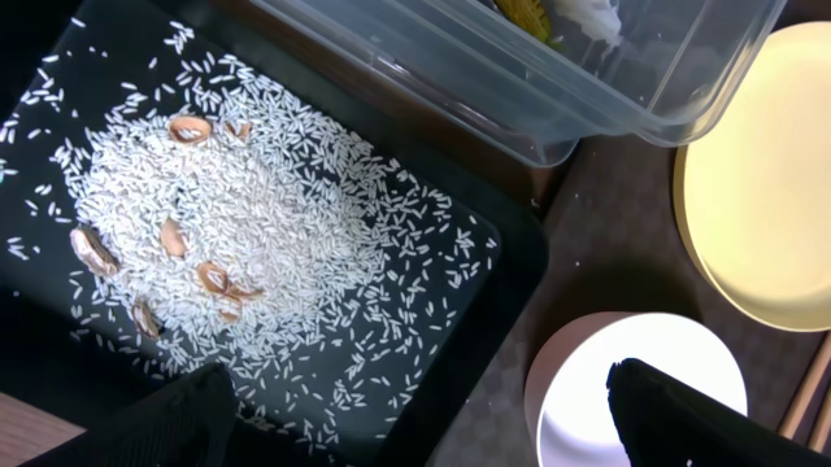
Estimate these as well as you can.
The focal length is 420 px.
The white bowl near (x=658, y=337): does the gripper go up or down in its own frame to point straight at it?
Down.

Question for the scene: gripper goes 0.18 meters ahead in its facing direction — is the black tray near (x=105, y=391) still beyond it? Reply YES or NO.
NO.

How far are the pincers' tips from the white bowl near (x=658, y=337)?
Around 0.202 meters.

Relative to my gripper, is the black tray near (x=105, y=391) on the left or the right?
Left.

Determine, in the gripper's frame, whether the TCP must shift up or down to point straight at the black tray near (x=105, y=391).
Down.

